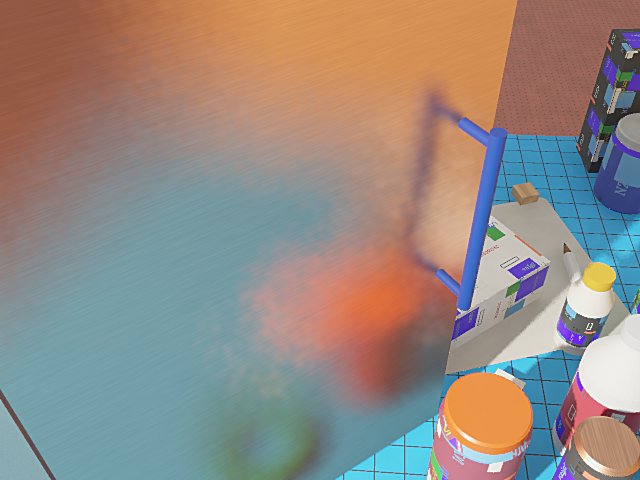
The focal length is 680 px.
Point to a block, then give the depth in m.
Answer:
(525, 193), 0.937 m

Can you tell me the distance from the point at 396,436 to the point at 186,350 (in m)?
0.336

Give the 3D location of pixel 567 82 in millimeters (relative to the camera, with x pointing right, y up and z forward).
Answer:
(871, 555, 2384)

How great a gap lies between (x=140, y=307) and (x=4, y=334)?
69mm

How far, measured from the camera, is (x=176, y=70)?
29.5cm

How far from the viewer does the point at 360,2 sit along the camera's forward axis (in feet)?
1.080

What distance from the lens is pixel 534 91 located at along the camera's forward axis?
2347 mm

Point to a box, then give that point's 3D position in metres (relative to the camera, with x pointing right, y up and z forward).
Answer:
(611, 96), at (0.389, 0.191, 0.903)

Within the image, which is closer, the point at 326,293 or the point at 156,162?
the point at 156,162

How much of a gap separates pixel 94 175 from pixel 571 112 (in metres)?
2.198

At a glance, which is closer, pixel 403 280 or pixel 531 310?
pixel 403 280

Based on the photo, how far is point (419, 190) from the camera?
1.477ft

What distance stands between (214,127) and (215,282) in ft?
0.338

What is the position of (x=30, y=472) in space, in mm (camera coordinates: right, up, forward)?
(-176, -142, 412)

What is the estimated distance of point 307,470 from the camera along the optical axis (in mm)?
610

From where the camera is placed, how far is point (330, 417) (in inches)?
22.57

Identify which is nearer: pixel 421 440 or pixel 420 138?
pixel 420 138

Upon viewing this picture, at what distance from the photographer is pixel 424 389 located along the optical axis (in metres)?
0.649

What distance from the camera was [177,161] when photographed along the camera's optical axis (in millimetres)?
324
